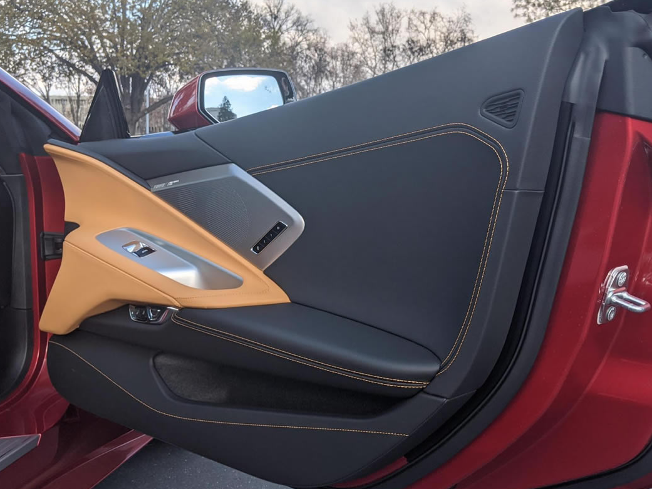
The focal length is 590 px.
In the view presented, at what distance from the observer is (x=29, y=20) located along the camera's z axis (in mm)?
21389

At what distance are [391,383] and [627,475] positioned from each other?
62 centimetres

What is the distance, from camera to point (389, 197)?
140cm

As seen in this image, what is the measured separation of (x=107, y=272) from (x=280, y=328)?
549mm

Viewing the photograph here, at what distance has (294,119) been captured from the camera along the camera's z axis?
1578 mm

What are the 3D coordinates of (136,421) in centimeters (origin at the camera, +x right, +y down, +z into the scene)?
(-55, 51, 173)

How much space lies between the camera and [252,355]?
4.84ft

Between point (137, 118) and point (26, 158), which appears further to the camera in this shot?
point (137, 118)

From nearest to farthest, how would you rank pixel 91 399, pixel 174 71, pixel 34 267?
pixel 91 399 → pixel 34 267 → pixel 174 71

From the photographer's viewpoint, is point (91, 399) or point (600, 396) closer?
point (600, 396)

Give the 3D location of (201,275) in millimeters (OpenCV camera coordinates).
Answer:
(-325, 83, 1575)

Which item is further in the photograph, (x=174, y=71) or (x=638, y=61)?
(x=174, y=71)

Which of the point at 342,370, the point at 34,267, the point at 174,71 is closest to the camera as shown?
the point at 342,370

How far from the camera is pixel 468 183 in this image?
49.4 inches

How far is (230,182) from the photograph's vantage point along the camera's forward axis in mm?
1620

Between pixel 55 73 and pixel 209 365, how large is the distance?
24.5 meters

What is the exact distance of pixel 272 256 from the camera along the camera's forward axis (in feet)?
5.21

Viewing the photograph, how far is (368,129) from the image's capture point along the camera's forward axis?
142cm

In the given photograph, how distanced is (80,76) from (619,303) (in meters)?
25.7

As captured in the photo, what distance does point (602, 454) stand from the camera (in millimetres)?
1332

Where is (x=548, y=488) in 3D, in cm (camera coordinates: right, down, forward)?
(55, 61, 141)

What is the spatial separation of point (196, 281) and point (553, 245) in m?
0.90

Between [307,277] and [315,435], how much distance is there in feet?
1.31
